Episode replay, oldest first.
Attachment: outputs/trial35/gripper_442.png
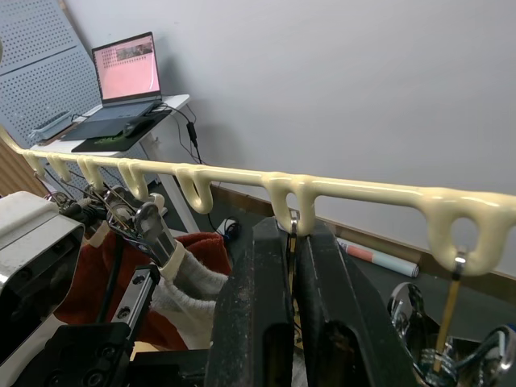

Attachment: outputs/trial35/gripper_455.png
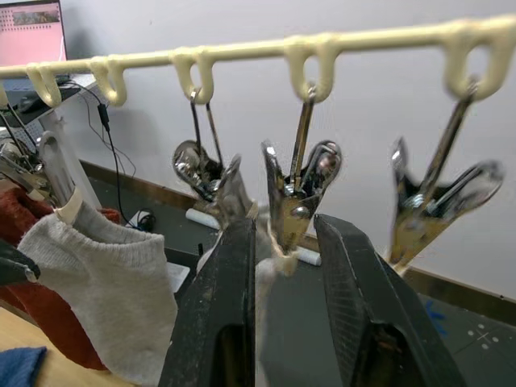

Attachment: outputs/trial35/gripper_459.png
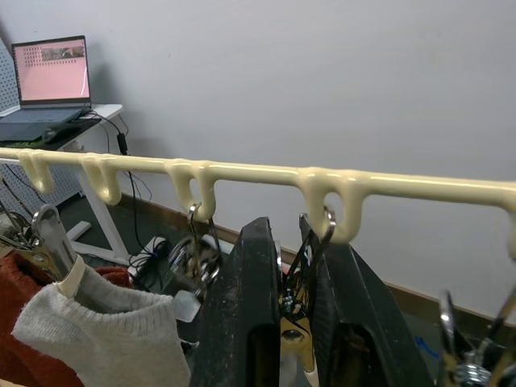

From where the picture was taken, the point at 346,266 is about 2.8 inches away.
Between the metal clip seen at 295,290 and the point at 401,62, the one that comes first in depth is the metal clip seen at 295,290.
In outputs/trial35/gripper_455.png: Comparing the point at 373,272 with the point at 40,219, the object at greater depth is the point at 40,219.
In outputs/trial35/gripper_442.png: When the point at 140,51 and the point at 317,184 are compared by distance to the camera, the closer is the point at 317,184.
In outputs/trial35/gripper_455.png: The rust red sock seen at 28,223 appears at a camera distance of 7.9 inches.
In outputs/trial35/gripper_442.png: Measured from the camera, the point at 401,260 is 39.8 inches away.
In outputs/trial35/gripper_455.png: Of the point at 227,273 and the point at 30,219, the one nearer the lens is the point at 227,273.
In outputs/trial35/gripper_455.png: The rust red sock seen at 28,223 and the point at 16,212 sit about 0.4 inches from each other.
